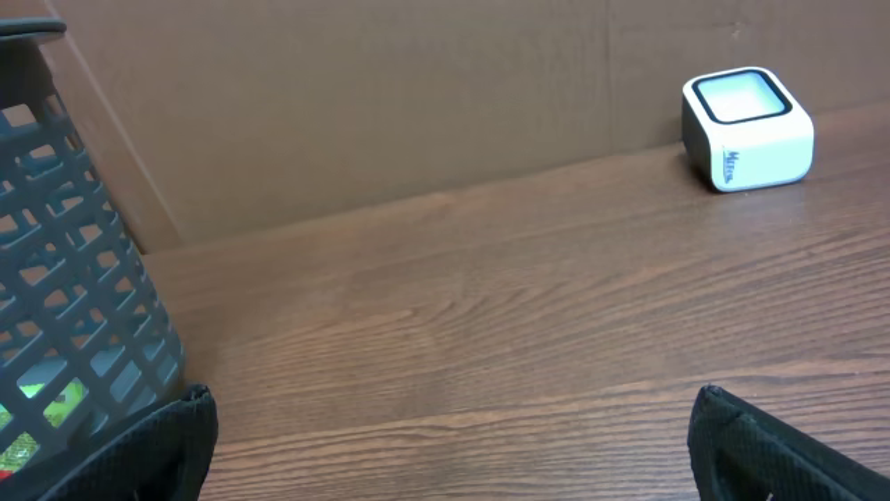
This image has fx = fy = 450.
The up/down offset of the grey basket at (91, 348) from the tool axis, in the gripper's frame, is 100 millimetres down.
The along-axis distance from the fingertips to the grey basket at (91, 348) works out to 147 millimetres.
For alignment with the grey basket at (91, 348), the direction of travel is left.
